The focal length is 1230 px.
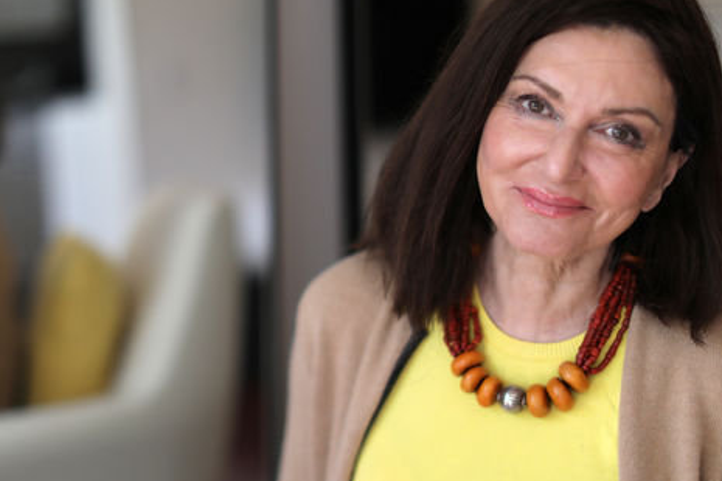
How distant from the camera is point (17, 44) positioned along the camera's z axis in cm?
423

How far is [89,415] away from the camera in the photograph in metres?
1.80

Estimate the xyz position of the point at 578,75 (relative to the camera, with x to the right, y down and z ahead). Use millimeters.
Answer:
(164, -125, 952)

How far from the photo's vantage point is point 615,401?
1.01 m

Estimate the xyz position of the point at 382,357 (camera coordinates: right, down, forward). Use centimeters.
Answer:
(2, 10, 109)

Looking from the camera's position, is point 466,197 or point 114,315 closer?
point 466,197

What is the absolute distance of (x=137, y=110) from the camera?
150 inches

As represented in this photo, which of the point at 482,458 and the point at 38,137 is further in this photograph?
the point at 38,137

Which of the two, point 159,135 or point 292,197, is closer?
point 292,197

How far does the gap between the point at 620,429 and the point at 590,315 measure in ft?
0.37

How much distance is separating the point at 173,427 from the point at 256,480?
42.6 inches

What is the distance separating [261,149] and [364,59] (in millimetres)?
2015

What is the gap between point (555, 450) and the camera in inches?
39.6

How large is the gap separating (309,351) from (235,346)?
89cm

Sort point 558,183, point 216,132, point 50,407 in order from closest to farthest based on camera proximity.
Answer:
1. point 558,183
2. point 50,407
3. point 216,132

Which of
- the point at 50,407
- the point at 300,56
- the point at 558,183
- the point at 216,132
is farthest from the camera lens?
the point at 216,132

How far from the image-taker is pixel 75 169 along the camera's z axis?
4.08m

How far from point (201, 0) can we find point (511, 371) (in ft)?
9.04

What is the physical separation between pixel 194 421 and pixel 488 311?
921 mm

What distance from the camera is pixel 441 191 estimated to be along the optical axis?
3.47 feet

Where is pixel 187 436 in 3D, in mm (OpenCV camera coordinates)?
(-271, 306, 1891)

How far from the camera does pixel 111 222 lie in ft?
12.9

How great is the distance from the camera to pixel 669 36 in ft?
3.13
